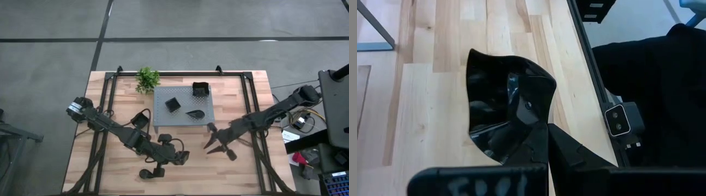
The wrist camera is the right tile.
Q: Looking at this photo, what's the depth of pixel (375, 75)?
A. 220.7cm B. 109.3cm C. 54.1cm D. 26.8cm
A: D
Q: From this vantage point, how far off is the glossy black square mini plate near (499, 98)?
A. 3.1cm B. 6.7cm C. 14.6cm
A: C
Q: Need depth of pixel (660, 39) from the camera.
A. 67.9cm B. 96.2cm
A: A
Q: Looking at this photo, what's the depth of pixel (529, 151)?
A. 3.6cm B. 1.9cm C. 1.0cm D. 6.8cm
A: D
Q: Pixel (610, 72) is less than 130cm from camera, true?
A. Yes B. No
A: A
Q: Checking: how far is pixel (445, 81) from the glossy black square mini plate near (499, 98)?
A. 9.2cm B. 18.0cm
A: B
